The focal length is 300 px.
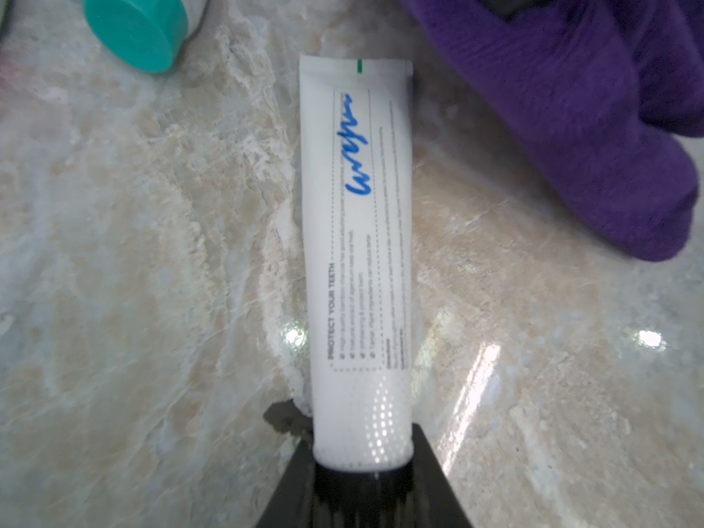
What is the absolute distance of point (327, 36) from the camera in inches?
5.23

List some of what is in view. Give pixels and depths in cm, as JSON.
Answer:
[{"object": "white toothpaste tube", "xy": [358, 255], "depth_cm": 9.8}]

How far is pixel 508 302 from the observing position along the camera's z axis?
0.364 ft

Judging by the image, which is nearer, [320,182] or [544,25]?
[544,25]

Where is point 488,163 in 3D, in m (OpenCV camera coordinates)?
(0.058, -0.040, 0.123)

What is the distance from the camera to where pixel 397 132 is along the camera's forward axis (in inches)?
4.55

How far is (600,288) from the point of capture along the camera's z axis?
11.4 cm

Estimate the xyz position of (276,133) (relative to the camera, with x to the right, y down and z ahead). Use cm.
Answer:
(-3.1, -5.0, 12.2)

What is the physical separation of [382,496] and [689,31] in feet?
0.442

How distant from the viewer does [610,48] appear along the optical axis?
0.219 feet

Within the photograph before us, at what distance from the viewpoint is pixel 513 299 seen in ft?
0.365

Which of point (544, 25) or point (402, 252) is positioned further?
point (402, 252)

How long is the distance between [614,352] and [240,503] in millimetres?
142

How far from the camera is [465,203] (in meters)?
0.119

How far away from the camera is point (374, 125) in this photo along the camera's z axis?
11.5cm

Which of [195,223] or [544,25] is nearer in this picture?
[544,25]

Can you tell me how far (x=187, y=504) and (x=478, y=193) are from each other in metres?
0.145
